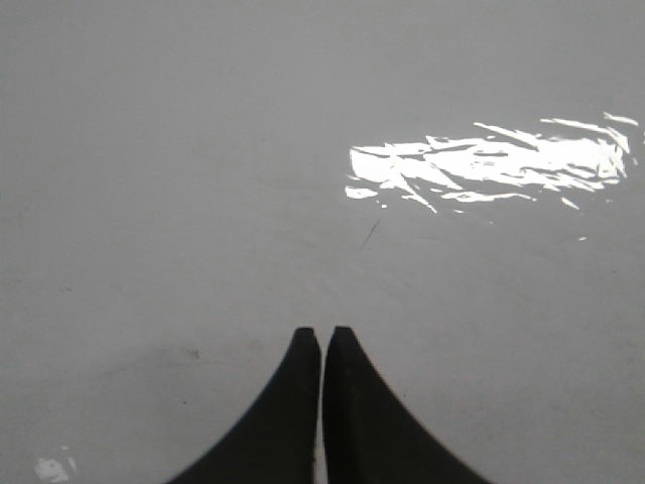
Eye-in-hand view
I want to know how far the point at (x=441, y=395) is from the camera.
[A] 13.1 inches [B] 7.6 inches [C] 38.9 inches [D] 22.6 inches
B
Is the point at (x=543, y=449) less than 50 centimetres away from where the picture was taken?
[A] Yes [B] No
A
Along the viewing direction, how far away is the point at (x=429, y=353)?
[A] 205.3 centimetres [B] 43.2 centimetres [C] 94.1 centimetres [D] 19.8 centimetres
D
